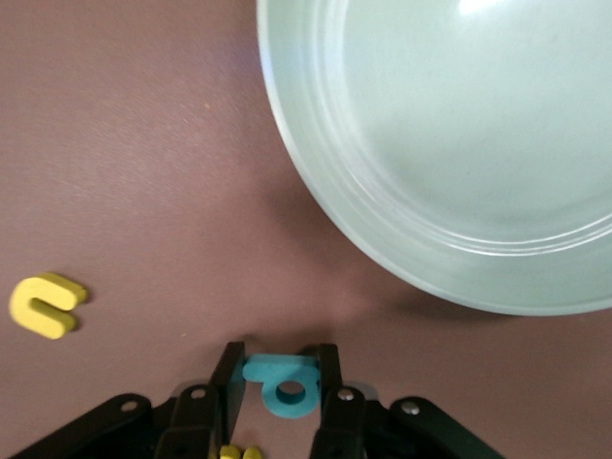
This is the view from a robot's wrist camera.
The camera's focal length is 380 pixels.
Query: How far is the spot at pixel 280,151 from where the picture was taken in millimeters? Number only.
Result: 151
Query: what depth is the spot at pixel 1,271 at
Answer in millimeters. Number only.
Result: 160
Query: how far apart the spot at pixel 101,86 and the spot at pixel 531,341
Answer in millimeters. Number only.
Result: 210
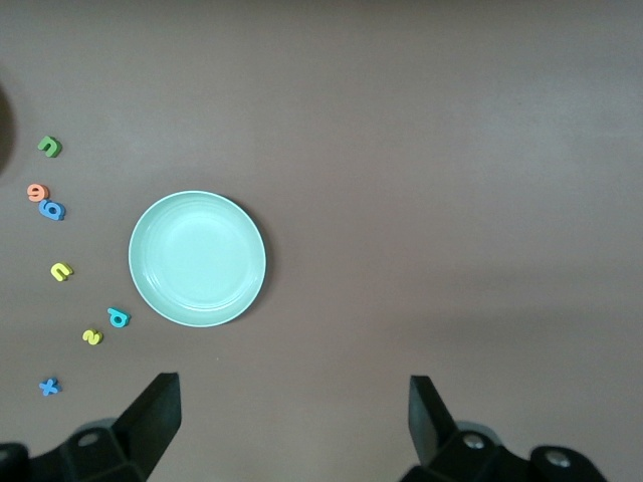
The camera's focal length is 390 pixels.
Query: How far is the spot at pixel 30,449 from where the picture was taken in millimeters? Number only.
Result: 630
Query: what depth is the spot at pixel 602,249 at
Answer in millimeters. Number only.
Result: 562
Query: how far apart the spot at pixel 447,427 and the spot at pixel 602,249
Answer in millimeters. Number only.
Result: 582
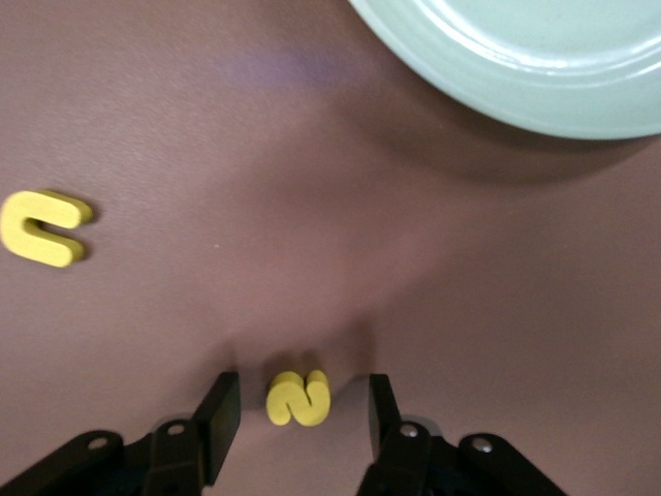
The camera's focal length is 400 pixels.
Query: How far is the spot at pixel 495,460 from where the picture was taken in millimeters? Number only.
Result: 100
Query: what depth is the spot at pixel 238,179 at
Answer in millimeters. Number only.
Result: 142
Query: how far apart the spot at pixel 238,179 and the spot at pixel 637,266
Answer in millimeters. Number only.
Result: 159
